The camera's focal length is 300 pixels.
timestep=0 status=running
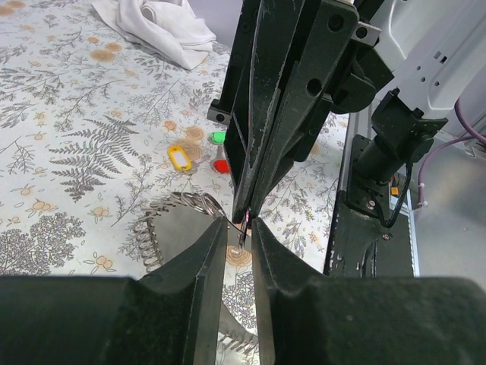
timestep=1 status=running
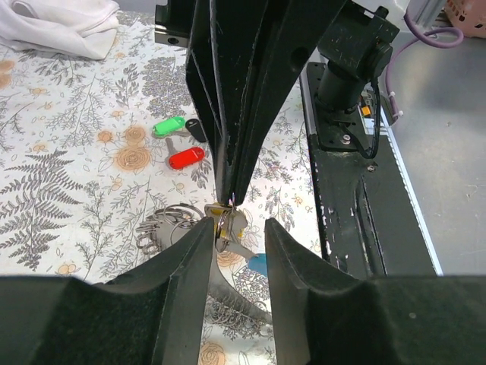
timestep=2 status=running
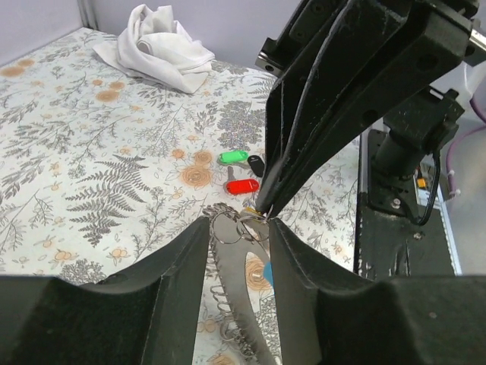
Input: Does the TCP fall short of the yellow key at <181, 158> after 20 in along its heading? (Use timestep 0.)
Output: No
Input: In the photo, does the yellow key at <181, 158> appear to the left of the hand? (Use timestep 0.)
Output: Yes
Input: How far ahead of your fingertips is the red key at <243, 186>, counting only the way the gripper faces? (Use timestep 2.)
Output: 7.3 in
